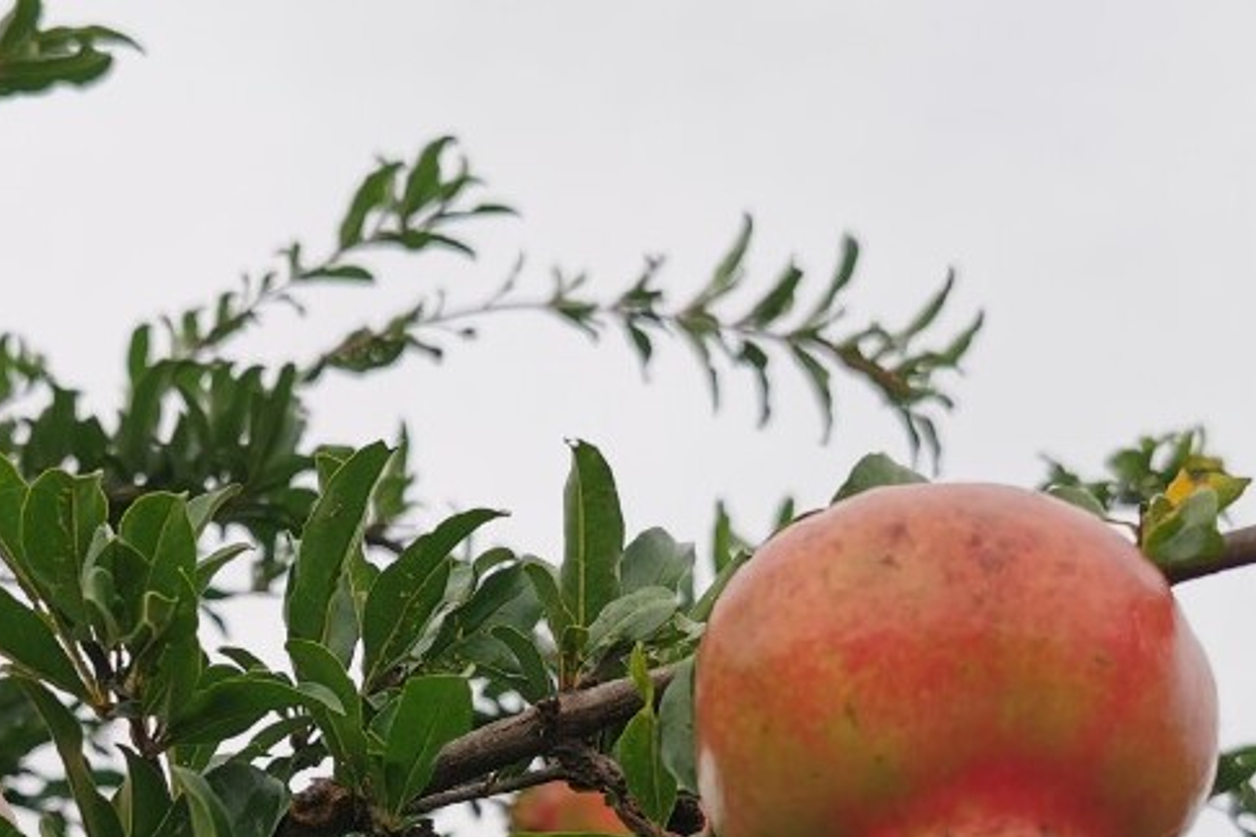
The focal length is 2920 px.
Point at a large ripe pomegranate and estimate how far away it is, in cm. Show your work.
Position in the image: (949, 714)
Edge pixels: (701, 755), (1208, 667)
Size in pixels = sqrt((1208 - 701)^2 + (755 - 667)^2) = 515 px
Physical size: about 8.5 cm
Depth = focal length * physical size / size in pixels = 2920 * 8.5 / 515 = 48.2 cm
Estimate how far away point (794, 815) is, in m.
0.485
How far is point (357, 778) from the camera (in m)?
0.609
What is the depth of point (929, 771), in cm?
47.2
